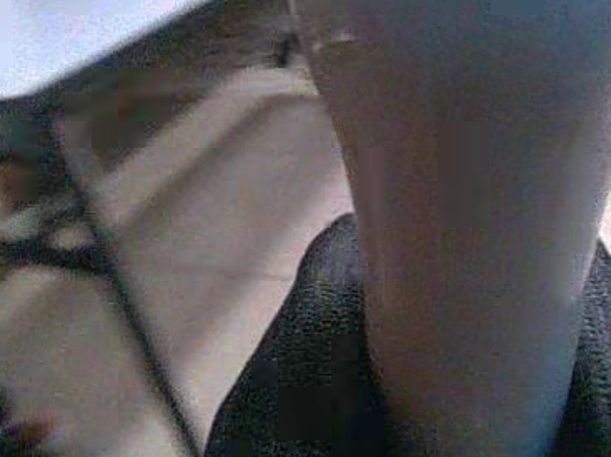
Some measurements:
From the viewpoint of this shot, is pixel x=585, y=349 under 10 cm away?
Yes

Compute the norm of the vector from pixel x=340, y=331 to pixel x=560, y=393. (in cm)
2.1

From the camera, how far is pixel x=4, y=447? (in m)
0.956

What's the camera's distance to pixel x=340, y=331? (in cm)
6.6

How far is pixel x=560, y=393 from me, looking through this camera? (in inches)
2.3

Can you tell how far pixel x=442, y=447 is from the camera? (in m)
0.064

